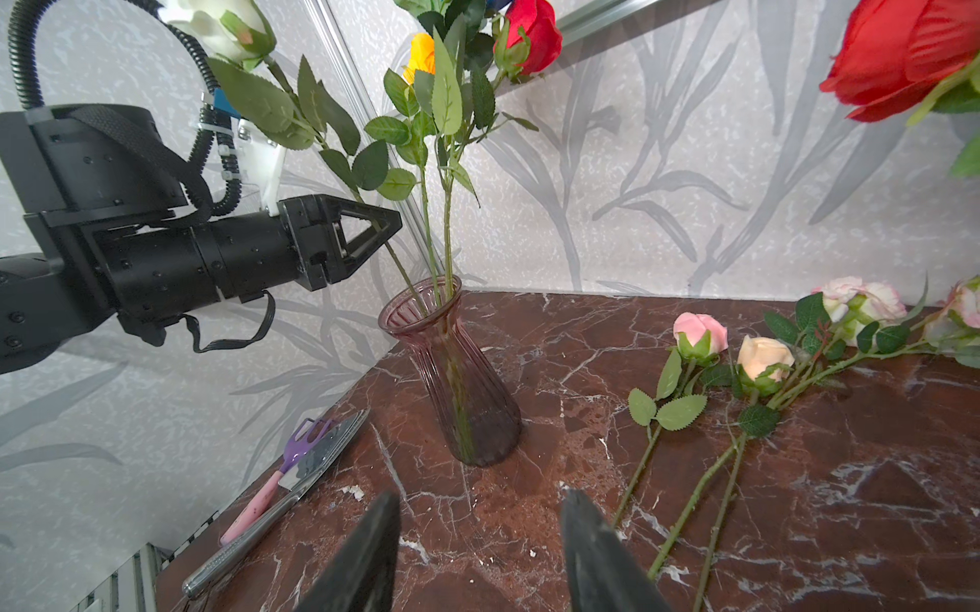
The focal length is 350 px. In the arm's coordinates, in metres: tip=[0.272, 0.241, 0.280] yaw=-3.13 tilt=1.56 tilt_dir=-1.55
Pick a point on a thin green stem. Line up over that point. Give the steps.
Thin green stem: pixel (658, 430)
Where the gripper would land: below the image
Offset right in the image ≈ 0.116 m
Offset up in the image ≈ 0.218 m
Image right, in the arm's axes = (cos(yaw), sin(yaw)) = (cos(-3.13), sin(-3.13)) = (-1.000, -0.012)
Image up, in the arm's axes = (-sin(yaw), cos(yaw)) = (0.012, -1.000)
Move = offset right × image right + offset up × image up = 0.116 × (-1.000, -0.012) + 0.218 × (0.012, -1.000) = (-0.113, -0.219) m
Goal = tip + move = (0.272, 0.241) + (-0.113, -0.219) = (0.159, 0.022) m
Length of the move = √((-0.113)² + (-0.219)²) = 0.246 m
Already lined up (within 0.02 m)? 0.246 ≥ 0.02, so no
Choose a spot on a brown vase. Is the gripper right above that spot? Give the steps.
Brown vase: pixel (478, 413)
Where the gripper would land: below the image
Offset right in the image ≈ -0.070 m
Offset up in the image ≈ 0.243 m
Image right, in the arm's axes = (cos(yaw), sin(yaw)) = (cos(-3.13), sin(-3.13)) = (-1.000, -0.012)
Image up, in the arm's axes = (-sin(yaw), cos(yaw)) = (0.012, -1.000)
Move = offset right × image right + offset up × image up = -0.070 × (-1.000, -0.012) + 0.243 × (0.012, -1.000) = (0.073, -0.242) m
Goal = tip + move = (0.272, 0.241) + (0.073, -0.242) = (0.345, -0.001) m
Length of the move = √(0.073² + (-0.242)²) = 0.253 m
Lined up (within 0.02 m)? 0.253 ≥ 0.02, so no
